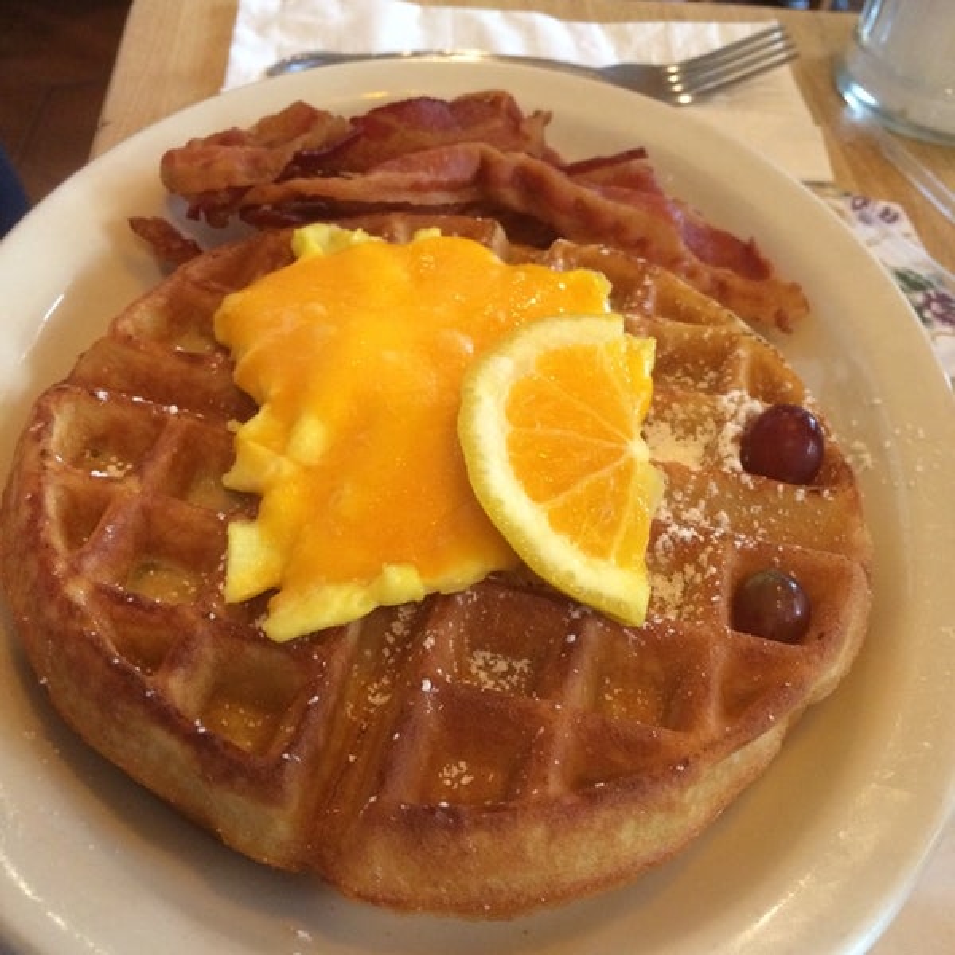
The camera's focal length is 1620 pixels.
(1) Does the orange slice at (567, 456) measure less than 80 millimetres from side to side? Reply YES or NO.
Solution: YES
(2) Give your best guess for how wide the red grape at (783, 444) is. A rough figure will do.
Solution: 17 millimetres
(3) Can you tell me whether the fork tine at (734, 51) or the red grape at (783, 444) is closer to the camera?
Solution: the red grape
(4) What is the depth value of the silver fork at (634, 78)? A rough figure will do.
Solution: 530 millimetres
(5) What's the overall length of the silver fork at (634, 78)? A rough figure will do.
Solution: 170 millimetres
